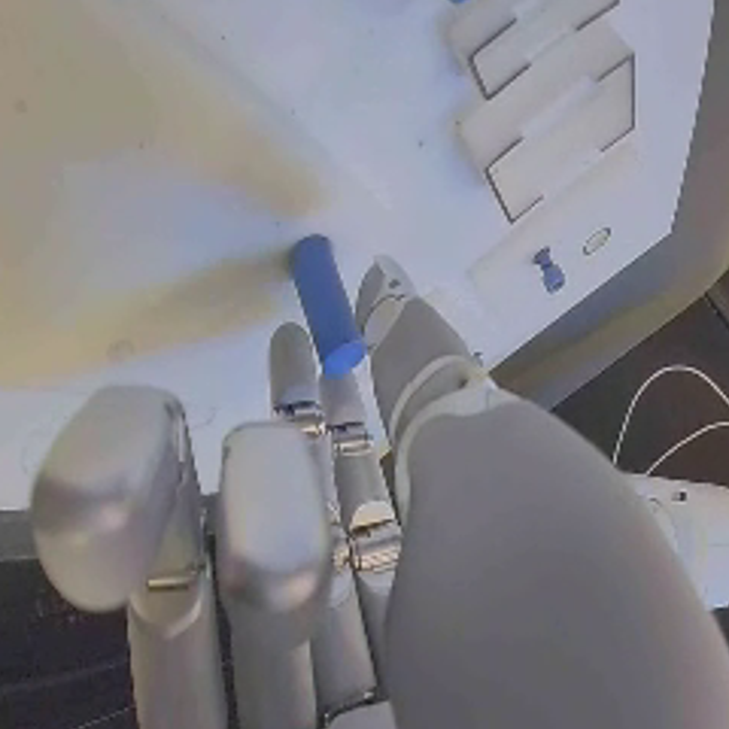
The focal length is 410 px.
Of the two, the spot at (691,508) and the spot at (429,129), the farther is the spot at (691,508).
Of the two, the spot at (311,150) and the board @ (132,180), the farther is the spot at (311,150).
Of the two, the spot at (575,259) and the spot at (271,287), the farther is the spot at (575,259).
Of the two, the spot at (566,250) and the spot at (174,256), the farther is the spot at (566,250).
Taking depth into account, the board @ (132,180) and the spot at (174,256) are 0.032 m apart.
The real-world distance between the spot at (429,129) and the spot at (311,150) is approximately 0.044 m.
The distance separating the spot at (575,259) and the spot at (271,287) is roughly 0.205 m.
